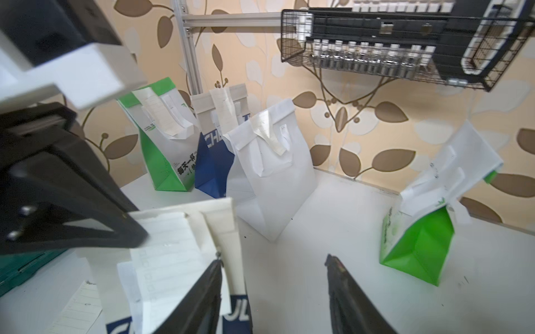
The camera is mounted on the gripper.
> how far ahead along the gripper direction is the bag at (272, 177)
311mm.
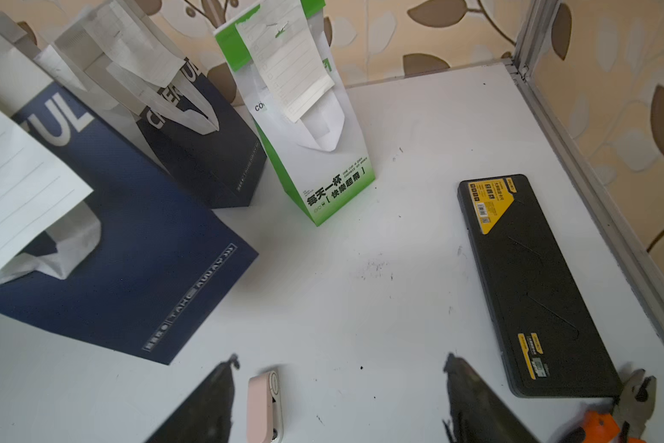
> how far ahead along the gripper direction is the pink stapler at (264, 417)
114mm.
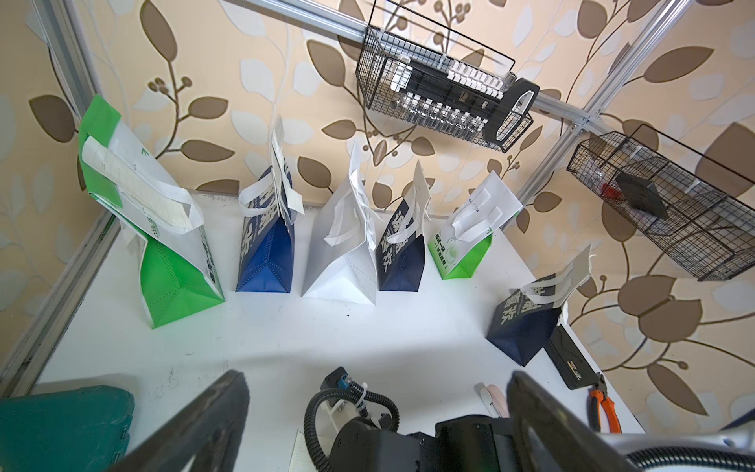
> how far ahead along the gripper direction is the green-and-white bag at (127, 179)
275mm.
